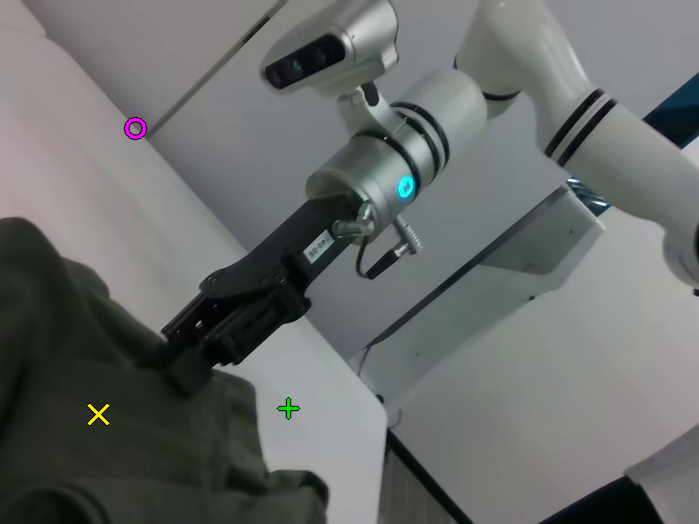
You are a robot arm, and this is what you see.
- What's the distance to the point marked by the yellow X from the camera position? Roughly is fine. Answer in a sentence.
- From the viewpoint of this photo, the point marked by the yellow X is 12 inches away.
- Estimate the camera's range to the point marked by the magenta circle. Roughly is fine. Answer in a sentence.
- The camera's distance to the point marked by the magenta circle comes out to 32 inches.
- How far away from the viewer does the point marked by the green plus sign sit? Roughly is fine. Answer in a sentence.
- The camera sees the point marked by the green plus sign at a depth of 23 inches.
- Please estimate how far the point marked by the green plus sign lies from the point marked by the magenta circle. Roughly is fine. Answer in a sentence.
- Measured point to point, the point marked by the green plus sign and the point marked by the magenta circle are 17 inches apart.
